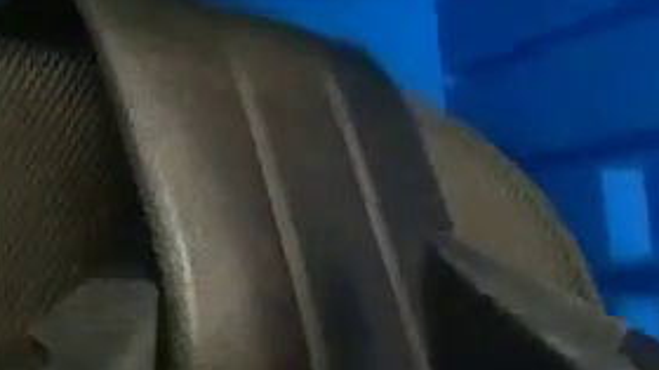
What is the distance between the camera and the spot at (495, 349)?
87 millimetres
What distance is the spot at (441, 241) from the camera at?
107 millimetres
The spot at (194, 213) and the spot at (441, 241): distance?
35 millimetres
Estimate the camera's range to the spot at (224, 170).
97 millimetres
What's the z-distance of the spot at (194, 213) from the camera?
91 millimetres
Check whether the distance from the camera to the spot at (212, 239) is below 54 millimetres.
no
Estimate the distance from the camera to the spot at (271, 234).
99 millimetres
